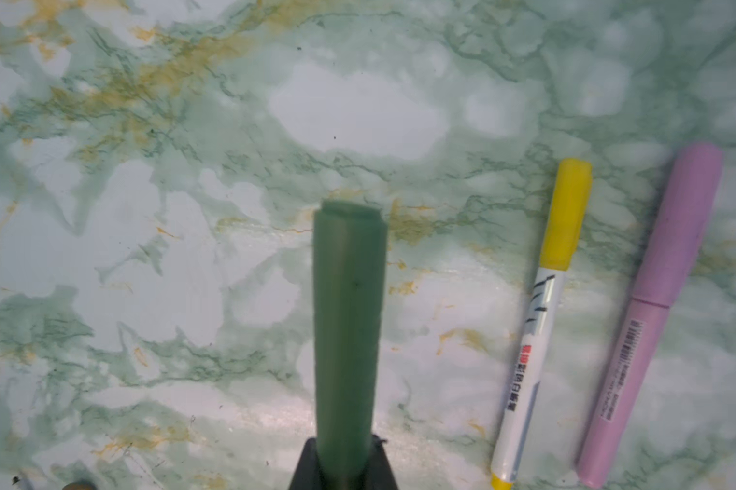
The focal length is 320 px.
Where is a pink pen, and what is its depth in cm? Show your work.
Location: (685, 210)
Edge pixels: (593, 487), (707, 143)
Size in pixels = √((707 − 593)² + (487 − 143)²) = 362 px
Actual size ≈ 13.9 cm
Depth = focal length × actual size ÷ size in pixels = 320 × 13.9 ÷ 362 = 12.3 cm
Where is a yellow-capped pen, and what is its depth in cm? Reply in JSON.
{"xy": [575, 172], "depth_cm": 12.7}
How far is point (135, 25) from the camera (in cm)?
16.7
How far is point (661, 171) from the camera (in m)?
0.131
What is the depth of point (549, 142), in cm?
13.7
